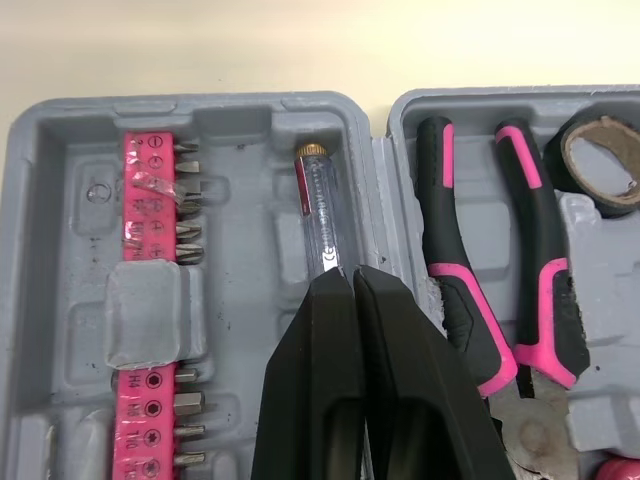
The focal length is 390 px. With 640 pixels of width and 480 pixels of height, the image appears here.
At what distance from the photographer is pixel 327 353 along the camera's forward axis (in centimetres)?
6.4

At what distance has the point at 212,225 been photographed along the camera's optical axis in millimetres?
138

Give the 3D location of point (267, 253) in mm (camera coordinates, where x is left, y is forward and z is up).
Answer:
(19, 137, -4)

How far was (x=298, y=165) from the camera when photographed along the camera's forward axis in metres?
0.139

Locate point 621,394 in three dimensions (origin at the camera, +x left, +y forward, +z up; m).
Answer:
(-0.101, 0.130, -0.051)

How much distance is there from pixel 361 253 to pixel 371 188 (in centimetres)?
2.3

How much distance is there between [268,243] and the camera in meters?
0.138

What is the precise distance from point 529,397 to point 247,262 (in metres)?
0.102

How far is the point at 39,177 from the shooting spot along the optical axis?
0.125m

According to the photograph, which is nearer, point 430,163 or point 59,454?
point 59,454

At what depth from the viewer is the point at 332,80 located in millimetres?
166

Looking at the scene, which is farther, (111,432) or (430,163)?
(430,163)

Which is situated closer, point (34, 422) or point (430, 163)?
point (34, 422)

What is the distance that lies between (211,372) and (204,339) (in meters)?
0.012

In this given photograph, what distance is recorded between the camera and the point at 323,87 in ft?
0.540

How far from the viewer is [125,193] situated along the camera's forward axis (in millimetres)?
126

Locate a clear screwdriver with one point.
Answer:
(321,215)

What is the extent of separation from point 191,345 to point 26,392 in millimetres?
47
